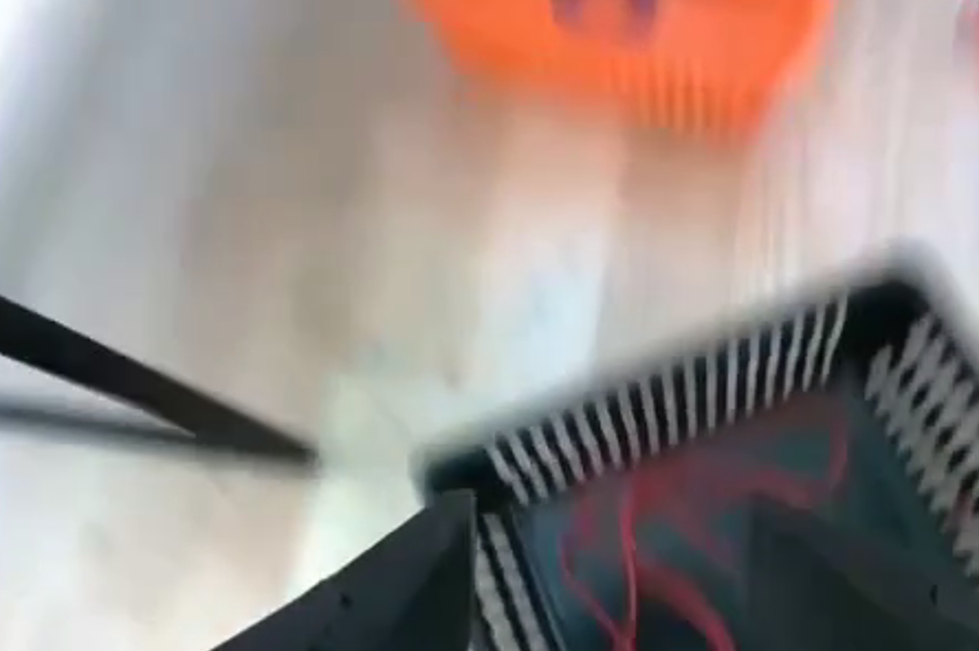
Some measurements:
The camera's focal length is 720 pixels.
Is the robot's tool lined up with the orange bin at [702, 67], allowing 1.7 in of error?
Nope.
How far in the gripper's pointing direction does the orange bin at [702, 67] lie beyond the fingertips? In inches, please.
8.6 in.
